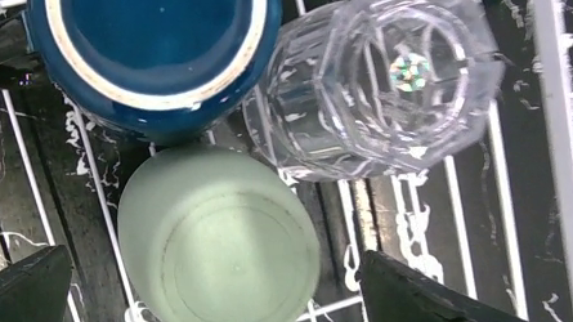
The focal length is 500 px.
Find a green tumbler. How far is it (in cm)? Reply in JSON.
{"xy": [219, 244], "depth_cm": 14.6}
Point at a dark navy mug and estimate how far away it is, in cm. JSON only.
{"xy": [151, 19], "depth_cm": 16.1}
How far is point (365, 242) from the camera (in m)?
0.299
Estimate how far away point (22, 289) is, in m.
0.114
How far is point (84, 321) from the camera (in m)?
0.268
